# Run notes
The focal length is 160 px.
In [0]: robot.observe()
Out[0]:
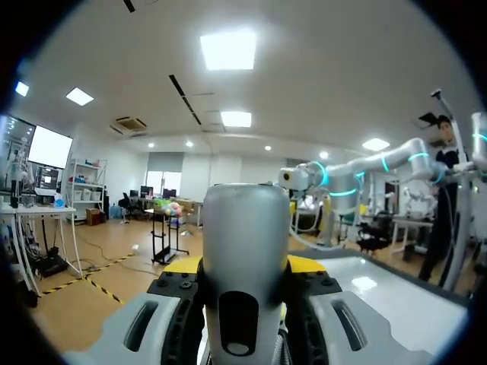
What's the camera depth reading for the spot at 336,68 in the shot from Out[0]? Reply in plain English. It's roughly 4.6 feet from the lens.
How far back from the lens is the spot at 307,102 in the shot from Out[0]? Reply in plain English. It's about 7.7 feet away.
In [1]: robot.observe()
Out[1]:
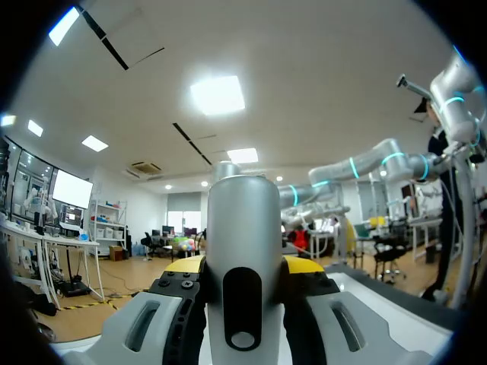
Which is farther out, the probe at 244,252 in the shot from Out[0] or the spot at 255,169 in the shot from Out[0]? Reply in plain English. It would be the spot at 255,169 in the shot from Out[0].
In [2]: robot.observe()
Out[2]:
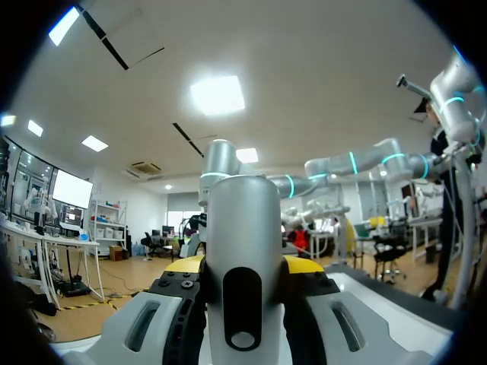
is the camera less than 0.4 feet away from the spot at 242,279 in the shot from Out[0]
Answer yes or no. Yes
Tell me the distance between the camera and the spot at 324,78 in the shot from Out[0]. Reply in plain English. It's 5.5 feet away.
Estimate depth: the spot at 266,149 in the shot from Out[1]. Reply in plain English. Maybe 10.9 feet.
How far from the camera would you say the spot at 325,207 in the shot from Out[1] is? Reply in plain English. I'd say 5.8 feet.
